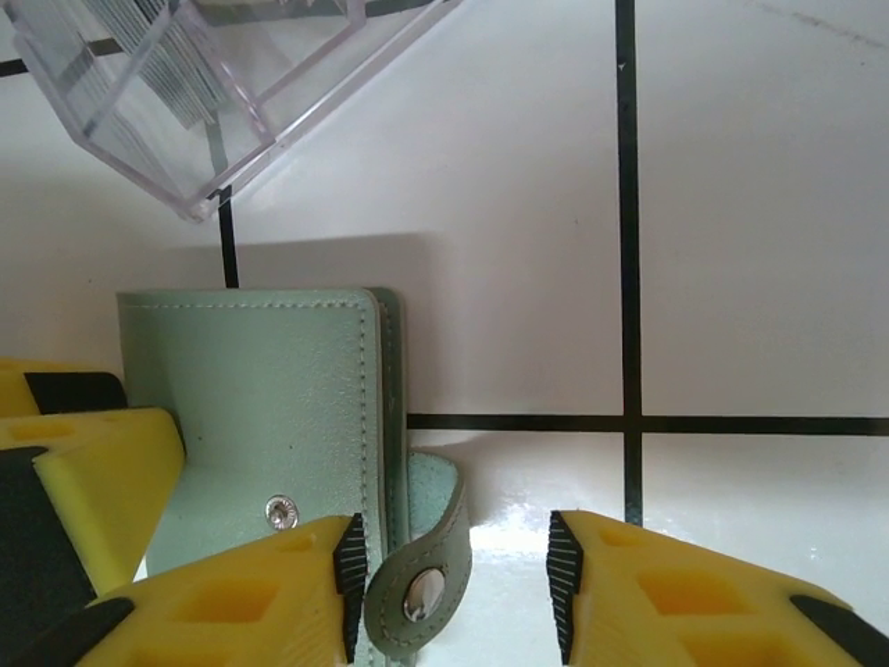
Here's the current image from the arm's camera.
The hand-frame displacement from the fingertips to the sage-green card holder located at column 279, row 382 is 4.0 cm to the left, 0.8 cm up and 3.9 cm forward.
